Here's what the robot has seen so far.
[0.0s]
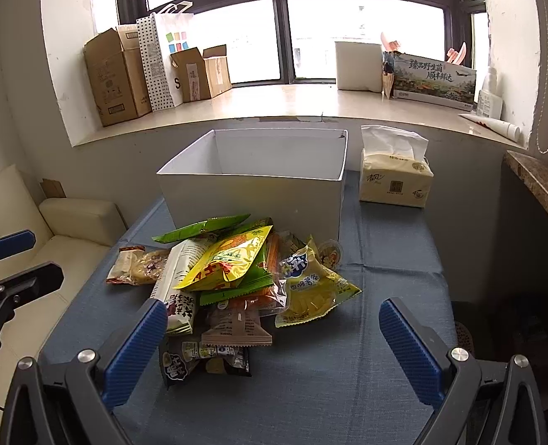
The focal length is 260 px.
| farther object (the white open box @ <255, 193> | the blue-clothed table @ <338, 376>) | the white open box |
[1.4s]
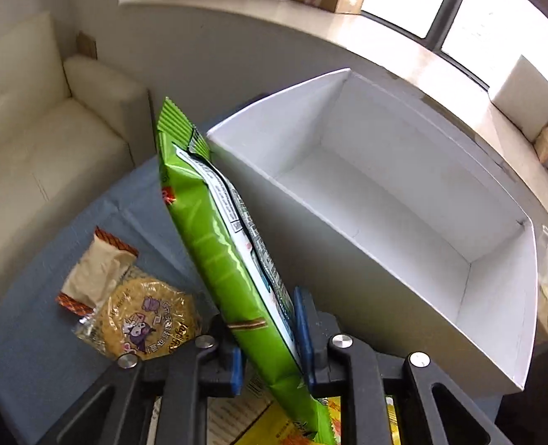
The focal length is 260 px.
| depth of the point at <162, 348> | 15.3 cm |
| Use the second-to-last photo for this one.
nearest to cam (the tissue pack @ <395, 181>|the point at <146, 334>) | the point at <146, 334> |
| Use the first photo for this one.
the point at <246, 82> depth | 101.5 cm |
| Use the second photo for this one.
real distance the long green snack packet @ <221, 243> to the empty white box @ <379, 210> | 26.3 cm |
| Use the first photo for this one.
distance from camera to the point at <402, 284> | 31.1 cm |
